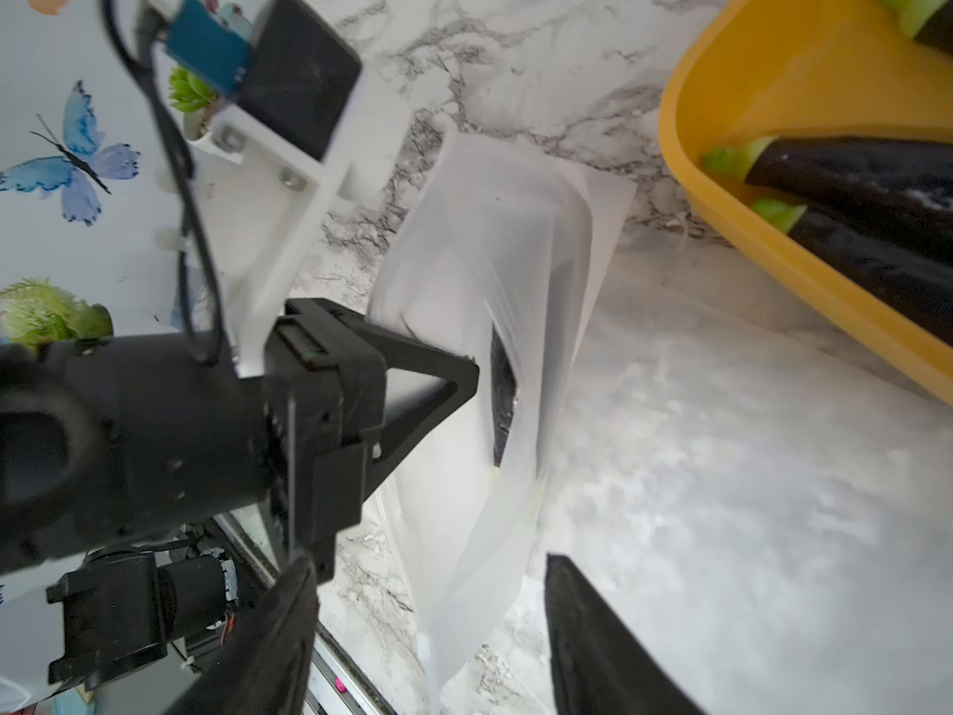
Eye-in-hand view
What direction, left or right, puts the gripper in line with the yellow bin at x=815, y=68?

right

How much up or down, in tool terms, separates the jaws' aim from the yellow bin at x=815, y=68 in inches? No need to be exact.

5 up

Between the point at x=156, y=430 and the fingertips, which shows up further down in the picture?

the fingertips

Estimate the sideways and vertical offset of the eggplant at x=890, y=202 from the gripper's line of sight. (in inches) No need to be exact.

8 right, 3 up

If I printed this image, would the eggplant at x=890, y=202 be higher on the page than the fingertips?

yes

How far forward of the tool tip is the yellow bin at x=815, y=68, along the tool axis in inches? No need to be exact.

8

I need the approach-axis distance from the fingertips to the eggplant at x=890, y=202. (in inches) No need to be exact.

5

